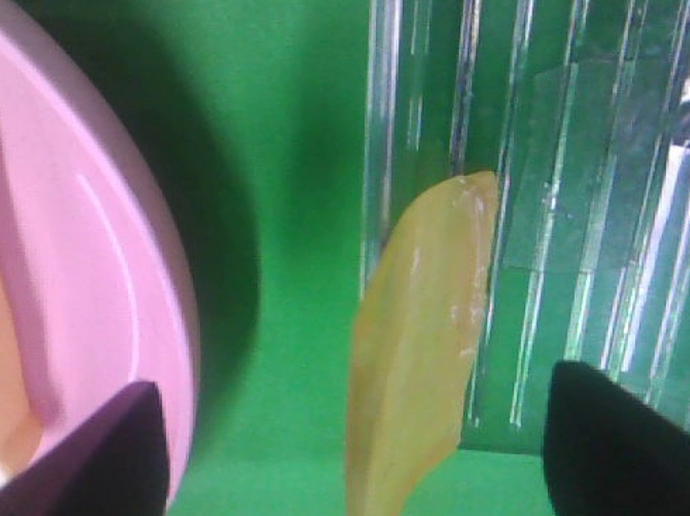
Input: How much further along its pointing direction must the tool tip go to reach the level of the plate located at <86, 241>?
Output: 6.9 cm.
Input: How much further along its pointing direction must the tool tip go to reach the level of the slice located at <418, 322>?
Output: 2.8 cm.
Input: wrist camera vertical offset from the tool axis to the slice located at <418, 322>
Output: 0.4 cm up.
Input: Is the robot's tool lined up with the plate, allowing 3 cm of error? (yes/no)
Output: No.
Input: Could you work out how far sideways the hand has to go to line up with the slice located at <418, 322>?
Output: 1.6 cm right.
